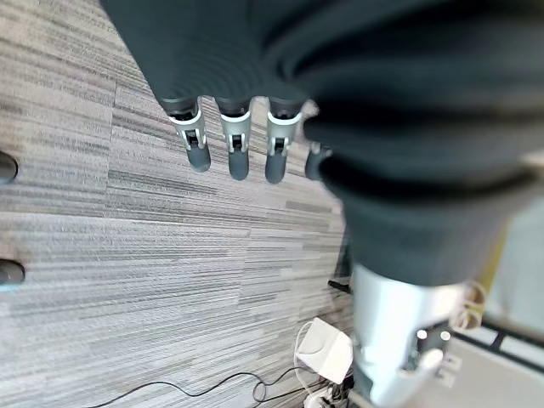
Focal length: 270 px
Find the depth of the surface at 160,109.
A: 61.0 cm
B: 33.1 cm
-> A
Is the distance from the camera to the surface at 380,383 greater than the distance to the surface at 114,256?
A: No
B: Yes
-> A
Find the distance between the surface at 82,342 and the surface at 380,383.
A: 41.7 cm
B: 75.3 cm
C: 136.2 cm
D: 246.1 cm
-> B
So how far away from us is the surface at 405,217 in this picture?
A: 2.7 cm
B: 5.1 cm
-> B
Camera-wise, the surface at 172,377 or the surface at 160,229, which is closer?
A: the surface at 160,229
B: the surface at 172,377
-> A
